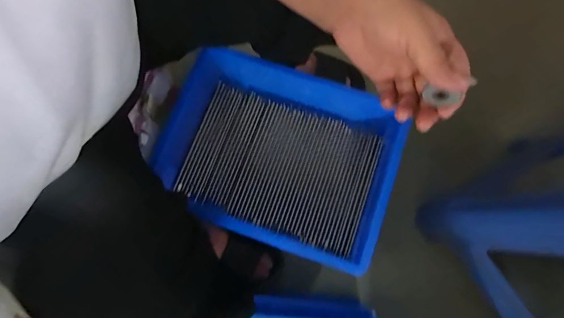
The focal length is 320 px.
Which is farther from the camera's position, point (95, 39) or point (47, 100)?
point (95, 39)

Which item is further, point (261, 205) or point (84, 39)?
point (261, 205)

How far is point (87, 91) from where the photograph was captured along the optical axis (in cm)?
26.7

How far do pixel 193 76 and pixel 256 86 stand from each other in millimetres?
131

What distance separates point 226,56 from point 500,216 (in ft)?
1.882

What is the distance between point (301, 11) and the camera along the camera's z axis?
29.7 cm

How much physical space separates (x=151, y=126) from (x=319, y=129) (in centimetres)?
32.5

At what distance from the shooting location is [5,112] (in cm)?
19.3

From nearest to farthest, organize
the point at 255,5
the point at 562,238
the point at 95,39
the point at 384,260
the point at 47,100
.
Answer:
the point at 47,100, the point at 95,39, the point at 562,238, the point at 255,5, the point at 384,260

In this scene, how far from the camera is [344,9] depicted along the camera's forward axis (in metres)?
0.262

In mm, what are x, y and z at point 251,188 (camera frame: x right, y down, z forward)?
(-62, 59, 639)

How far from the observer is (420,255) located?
68.7 cm

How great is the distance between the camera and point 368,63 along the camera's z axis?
30.4cm

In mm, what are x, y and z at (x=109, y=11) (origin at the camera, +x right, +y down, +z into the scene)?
(-145, -124, 267)

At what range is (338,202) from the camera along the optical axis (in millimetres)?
619

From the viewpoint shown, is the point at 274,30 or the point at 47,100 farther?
the point at 274,30

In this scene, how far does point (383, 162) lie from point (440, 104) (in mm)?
326

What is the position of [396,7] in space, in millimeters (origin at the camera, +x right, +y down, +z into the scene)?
(88, -115, 242)

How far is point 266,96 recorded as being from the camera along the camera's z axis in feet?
2.237

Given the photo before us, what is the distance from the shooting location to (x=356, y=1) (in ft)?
0.836

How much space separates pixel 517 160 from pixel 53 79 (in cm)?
92.6

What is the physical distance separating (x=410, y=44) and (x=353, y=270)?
388 mm

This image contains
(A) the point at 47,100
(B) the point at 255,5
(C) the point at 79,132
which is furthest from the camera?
(B) the point at 255,5
